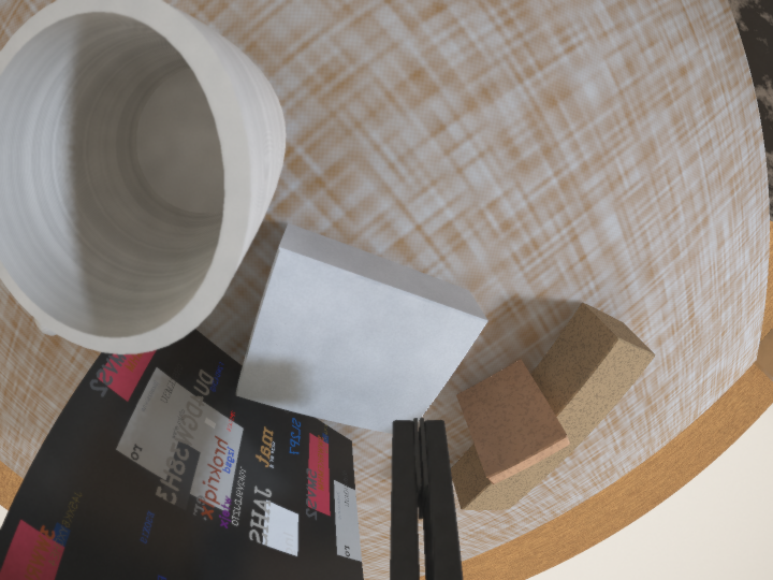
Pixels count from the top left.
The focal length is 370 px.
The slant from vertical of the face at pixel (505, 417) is 0°.
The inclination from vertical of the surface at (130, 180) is 8°.
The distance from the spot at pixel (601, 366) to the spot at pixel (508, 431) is 5.4 centimetres.
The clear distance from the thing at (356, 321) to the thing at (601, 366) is 6.5 centimetres.
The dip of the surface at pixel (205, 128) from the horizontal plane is 0°.
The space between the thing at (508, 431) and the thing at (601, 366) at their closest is 0.6 centimetres.
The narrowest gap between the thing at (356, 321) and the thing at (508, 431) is 2.8 centimetres.
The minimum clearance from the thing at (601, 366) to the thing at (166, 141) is 15.3 centimetres.
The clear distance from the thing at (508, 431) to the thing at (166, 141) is 13.5 centimetres.
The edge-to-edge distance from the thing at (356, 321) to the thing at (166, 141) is 1.2 centimetres.
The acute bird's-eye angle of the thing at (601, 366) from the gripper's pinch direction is 66°.
